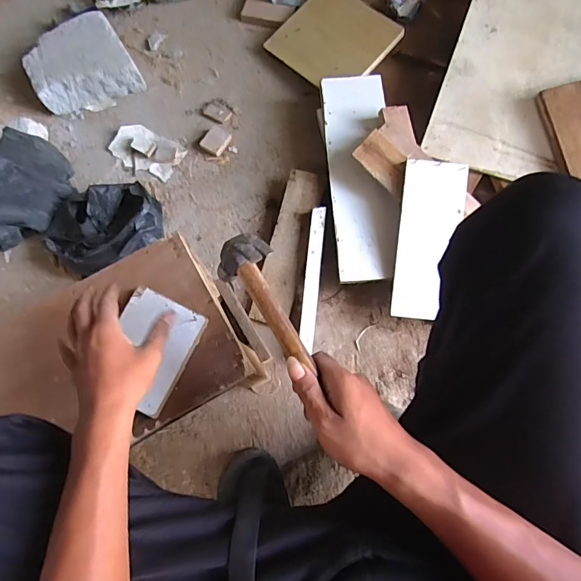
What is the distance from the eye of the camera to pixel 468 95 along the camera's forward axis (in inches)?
30.22

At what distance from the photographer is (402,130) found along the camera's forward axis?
733 mm

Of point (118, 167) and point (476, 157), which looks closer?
point (476, 157)

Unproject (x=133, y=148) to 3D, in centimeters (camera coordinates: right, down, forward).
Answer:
(-31.8, -28.7, 85.8)

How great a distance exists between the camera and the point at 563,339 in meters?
0.34

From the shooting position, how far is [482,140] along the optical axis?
76.3 cm

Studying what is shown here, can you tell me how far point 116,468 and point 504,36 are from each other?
35.77 inches

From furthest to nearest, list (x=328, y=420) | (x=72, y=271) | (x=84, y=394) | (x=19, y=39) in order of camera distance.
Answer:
(x=19, y=39)
(x=72, y=271)
(x=84, y=394)
(x=328, y=420)

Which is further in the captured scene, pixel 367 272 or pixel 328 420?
pixel 367 272

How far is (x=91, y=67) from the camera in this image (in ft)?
2.80

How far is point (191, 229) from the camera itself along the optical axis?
2.700 feet

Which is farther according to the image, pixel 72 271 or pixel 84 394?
pixel 72 271

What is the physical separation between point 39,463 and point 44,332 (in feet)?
0.69

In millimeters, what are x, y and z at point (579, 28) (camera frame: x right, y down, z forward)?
(513, -467, 742)

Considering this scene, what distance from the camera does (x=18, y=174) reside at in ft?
2.29

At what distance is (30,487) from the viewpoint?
15.01 inches

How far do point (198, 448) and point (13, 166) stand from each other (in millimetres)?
552

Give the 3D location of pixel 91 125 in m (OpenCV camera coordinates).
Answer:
(-0.420, -0.349, 0.894)

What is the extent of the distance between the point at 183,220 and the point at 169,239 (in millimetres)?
256

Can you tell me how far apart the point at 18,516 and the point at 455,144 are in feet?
2.66

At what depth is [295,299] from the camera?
76.1 centimetres

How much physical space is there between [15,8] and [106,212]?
2.056 ft

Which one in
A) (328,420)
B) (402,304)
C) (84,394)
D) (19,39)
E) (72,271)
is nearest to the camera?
(328,420)
